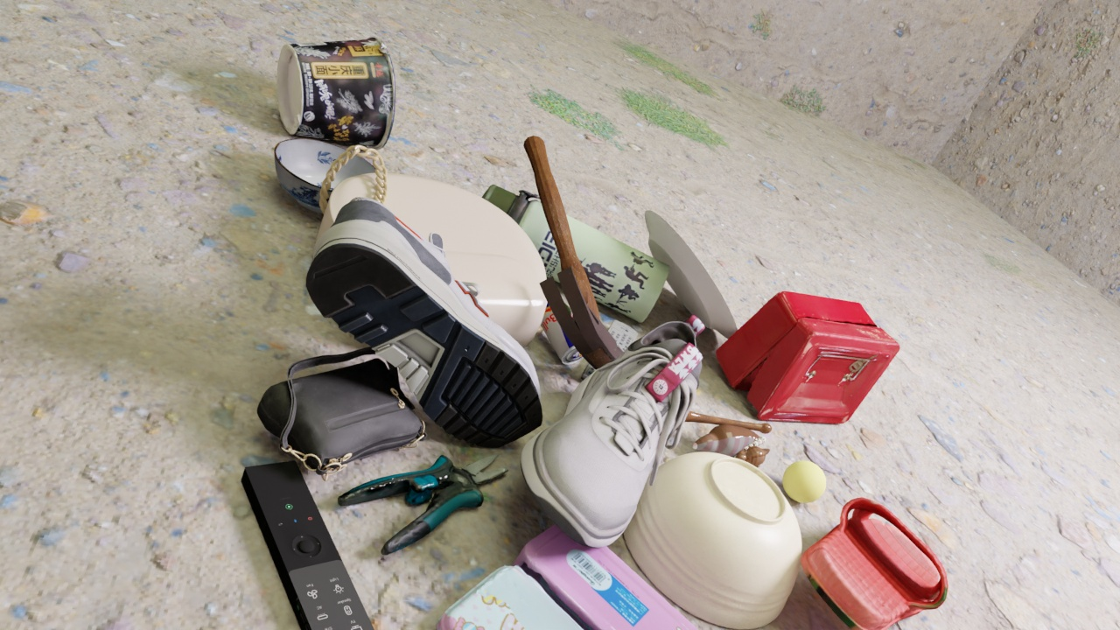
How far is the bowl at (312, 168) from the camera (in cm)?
85.4
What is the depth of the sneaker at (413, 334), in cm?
61.8
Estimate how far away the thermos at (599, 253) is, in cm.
93.3
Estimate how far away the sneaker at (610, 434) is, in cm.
62.4
